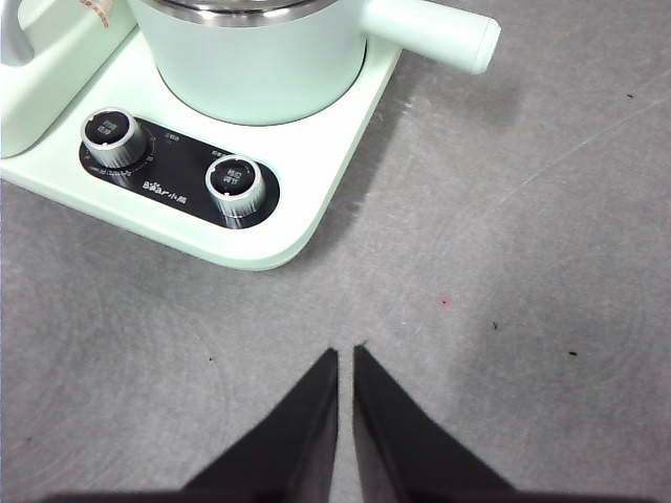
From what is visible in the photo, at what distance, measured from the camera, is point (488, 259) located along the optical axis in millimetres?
343

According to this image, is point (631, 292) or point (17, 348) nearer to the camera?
point (17, 348)

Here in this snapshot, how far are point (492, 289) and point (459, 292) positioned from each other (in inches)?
0.92

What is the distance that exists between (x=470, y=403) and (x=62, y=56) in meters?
0.342

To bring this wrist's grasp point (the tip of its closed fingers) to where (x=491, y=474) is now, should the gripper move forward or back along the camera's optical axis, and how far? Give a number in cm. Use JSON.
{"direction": "back", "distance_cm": 5.2}

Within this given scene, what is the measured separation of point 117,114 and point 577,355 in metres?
0.333

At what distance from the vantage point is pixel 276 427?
0.271ft

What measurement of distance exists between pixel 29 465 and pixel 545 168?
40.8 cm

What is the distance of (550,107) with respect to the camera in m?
0.403

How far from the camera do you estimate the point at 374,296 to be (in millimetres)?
330

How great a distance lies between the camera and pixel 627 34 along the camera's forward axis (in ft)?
1.451

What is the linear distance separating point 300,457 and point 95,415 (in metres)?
0.272

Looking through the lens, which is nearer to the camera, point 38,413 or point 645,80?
point 38,413

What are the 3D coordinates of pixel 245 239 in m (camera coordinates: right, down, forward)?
(-0.059, -0.006, 0.285)

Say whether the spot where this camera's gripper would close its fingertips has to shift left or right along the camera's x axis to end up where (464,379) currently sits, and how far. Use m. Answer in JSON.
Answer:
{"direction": "right", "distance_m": 0.077}

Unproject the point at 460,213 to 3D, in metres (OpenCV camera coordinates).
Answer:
(0.089, -0.028, 0.359)

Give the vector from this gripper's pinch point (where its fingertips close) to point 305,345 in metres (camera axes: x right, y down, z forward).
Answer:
(-0.026, 0.034, 0.191)

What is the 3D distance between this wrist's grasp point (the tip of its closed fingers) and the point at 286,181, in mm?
198

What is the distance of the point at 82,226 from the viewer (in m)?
0.345

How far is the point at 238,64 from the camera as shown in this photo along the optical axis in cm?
27.1

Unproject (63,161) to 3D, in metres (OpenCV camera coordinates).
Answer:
(-0.179, -0.056, 0.303)

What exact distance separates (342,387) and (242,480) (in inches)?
9.50

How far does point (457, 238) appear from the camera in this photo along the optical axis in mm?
350

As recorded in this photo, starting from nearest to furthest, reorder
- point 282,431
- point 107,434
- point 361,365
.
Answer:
point 282,431
point 361,365
point 107,434

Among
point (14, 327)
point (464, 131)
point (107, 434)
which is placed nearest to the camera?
point (107, 434)

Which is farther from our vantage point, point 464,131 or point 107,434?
point 464,131

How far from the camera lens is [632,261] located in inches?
13.56
